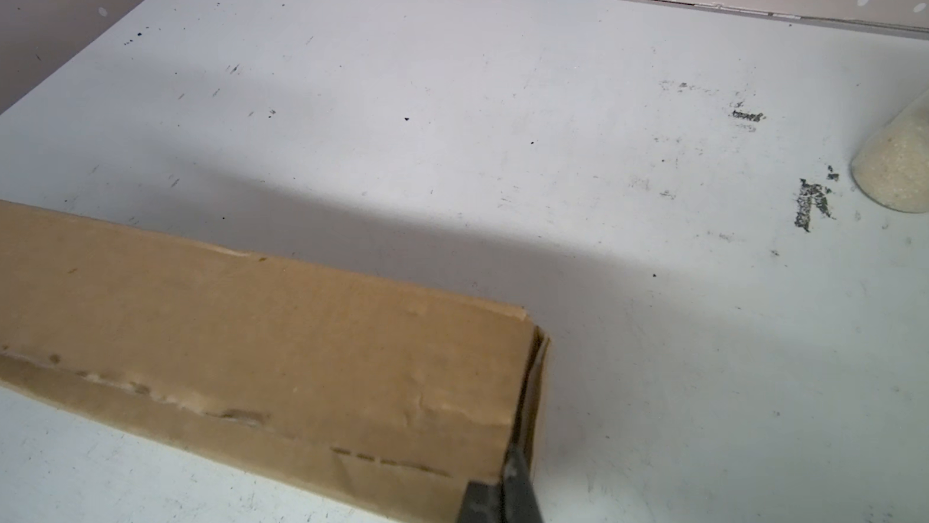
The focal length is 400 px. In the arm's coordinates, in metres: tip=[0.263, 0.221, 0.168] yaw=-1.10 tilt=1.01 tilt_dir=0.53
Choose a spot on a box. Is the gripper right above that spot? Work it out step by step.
Box: pixel (353, 385)
Going straight down, the gripper lands at: (518, 482)
Error right in the picture ≈ -0.032 m
Error up in the picture ≈ 0.015 m
Picture right, in the arm's axes = (cos(yaw), sin(yaw)) = (cos(-1.10), sin(-1.10)) = (0.454, -0.891)
Picture up, in the arm's axes = (-sin(yaw), cos(yaw)) = (0.891, 0.454)
Move = error right · picture right + error up · picture up = -0.032 · (0.454, -0.891) + 0.015 · (0.891, 0.454) = (-0.001, 0.035) m
Goal = tip + move = (0.263, 0.221) + (-0.001, 0.035) = (0.262, 0.256) m
Distance to move = √((-0.001)² + 0.035²) = 0.035 m
Lined up (within 0.02 m)? 0.035 ≥ 0.02, so no
